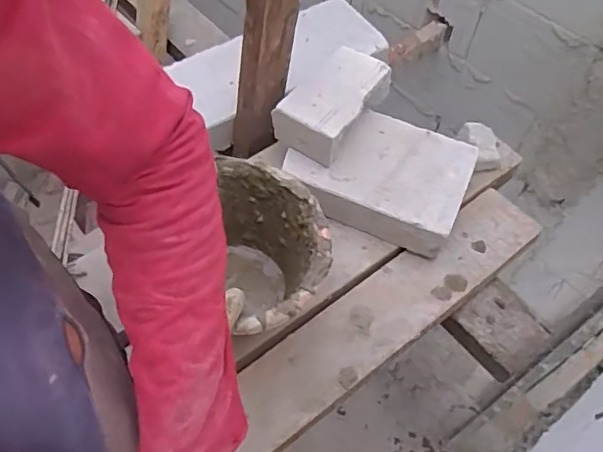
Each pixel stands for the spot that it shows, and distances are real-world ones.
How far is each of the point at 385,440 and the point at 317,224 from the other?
7.188 ft

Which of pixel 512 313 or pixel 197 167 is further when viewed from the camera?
pixel 512 313

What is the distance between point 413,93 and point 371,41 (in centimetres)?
48.2

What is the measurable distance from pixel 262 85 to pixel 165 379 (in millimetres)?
684

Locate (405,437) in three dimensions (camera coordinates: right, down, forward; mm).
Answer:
(494, 1019, 2609)

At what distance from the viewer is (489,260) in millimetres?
905

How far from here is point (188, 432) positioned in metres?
0.324

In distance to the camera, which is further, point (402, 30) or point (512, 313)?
point (402, 30)

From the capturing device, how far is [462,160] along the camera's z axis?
2.951ft

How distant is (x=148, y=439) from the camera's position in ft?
1.042

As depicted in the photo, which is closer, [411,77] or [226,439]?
[226,439]

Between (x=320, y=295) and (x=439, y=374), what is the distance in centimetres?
169.4

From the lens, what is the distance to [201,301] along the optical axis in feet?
1.119

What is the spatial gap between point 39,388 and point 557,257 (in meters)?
1.418

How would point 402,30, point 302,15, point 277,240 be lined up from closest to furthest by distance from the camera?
point 277,240
point 302,15
point 402,30

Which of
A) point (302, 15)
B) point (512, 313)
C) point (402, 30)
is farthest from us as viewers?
point (402, 30)

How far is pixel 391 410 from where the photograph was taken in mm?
2658

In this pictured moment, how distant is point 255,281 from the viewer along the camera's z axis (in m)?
0.808

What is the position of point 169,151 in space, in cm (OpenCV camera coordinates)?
(-8.2, -4.7, 32.9)

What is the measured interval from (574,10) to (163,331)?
1.127 meters

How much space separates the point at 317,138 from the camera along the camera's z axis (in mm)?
852

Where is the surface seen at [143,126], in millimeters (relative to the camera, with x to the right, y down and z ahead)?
(-89, -56, 297)

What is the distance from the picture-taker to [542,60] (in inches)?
48.55
